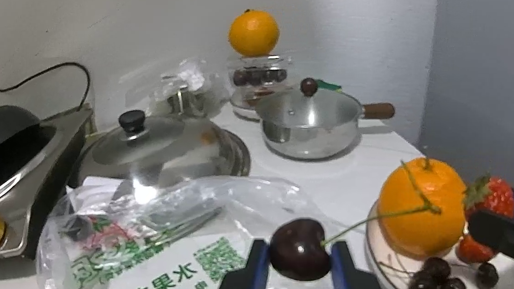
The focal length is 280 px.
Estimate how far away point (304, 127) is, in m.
0.369
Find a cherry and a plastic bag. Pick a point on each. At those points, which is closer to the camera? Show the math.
Cherry: pixel (300, 255), depth ≈ 11.3 cm
Plastic bag: pixel (153, 267), depth ≈ 25.6 cm
Depths: 11.3 < 25.6
Closer: cherry
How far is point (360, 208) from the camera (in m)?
0.331
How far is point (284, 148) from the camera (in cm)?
40.5
